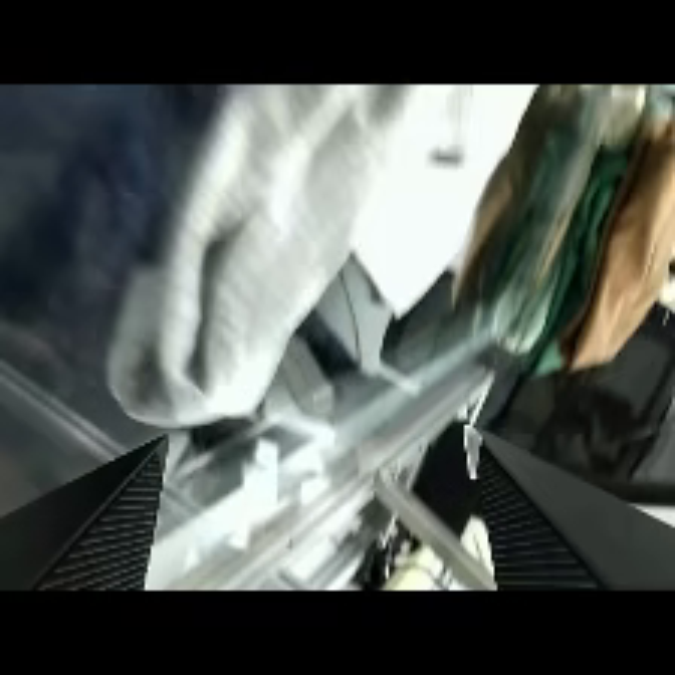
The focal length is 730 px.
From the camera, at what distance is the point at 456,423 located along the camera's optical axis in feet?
2.743

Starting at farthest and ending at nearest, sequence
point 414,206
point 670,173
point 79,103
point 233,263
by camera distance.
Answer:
point 670,173
point 414,206
point 233,263
point 79,103

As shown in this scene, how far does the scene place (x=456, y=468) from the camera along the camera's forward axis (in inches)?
31.60

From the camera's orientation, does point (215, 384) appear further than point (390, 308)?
No

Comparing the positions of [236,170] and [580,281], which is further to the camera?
[580,281]

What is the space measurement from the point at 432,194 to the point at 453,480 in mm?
430

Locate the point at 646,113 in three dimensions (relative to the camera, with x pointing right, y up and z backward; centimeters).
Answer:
(40.2, 28.6, -87.6)

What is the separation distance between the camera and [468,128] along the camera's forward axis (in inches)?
17.96

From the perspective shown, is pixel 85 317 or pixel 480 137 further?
pixel 480 137

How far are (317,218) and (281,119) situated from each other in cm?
6.8

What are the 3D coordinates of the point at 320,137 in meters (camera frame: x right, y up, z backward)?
(0.003, 0.092, -0.312)

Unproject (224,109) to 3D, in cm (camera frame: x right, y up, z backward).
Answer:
(-3.2, 8.4, -25.5)

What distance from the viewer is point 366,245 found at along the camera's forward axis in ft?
1.358

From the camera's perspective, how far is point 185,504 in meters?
0.395

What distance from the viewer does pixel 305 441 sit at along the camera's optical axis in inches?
20.09

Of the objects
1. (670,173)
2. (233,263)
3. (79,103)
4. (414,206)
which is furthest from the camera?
(670,173)

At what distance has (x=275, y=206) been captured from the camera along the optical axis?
310 mm

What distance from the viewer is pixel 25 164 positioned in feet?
0.701

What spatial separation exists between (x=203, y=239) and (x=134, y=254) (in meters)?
0.032

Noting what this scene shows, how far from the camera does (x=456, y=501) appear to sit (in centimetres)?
80.4

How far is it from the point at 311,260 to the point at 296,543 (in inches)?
11.40

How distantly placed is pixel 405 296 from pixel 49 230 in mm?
316

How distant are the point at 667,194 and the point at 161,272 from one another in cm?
74.9
